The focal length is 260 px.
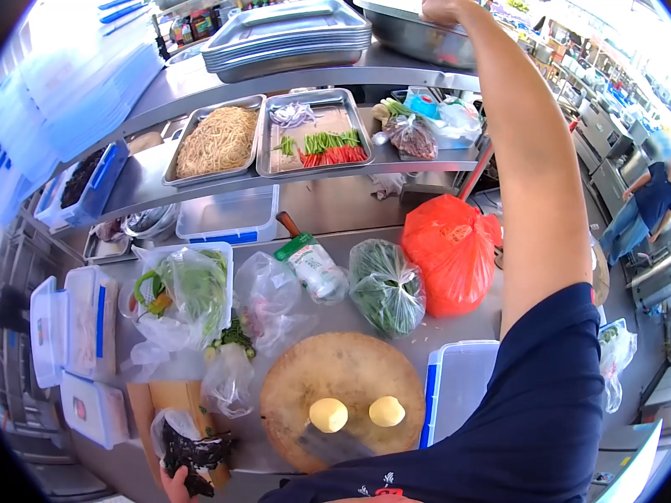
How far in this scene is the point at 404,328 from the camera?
24.07 inches

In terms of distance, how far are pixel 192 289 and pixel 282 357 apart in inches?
11.56

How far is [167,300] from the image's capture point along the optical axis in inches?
28.04

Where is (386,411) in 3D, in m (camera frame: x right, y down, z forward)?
(0.110, 0.360, 0.491)

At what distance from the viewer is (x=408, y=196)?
2.929 ft

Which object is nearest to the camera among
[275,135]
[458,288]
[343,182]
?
[458,288]

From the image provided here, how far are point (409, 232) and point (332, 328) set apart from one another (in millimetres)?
361

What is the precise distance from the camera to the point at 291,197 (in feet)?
3.765

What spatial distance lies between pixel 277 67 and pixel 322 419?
0.700 m

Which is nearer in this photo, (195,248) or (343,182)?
(195,248)

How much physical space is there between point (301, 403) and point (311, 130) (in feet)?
2.428

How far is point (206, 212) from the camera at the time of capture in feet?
3.163

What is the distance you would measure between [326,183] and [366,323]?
74.7cm

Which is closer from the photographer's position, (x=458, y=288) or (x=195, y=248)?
(x=458, y=288)

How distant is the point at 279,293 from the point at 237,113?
1.841 ft

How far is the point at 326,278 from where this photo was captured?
729 millimetres

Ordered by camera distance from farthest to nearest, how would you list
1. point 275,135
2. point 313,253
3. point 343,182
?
point 343,182
point 313,253
point 275,135

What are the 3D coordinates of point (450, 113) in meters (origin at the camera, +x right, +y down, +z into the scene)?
(0.293, -0.355, 0.548)

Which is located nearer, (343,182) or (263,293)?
(263,293)

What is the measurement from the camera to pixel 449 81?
0.410m

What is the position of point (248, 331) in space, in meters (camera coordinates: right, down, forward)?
(-0.262, 0.240, 0.722)

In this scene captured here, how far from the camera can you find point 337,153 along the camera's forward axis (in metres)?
0.607

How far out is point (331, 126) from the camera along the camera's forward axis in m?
0.708
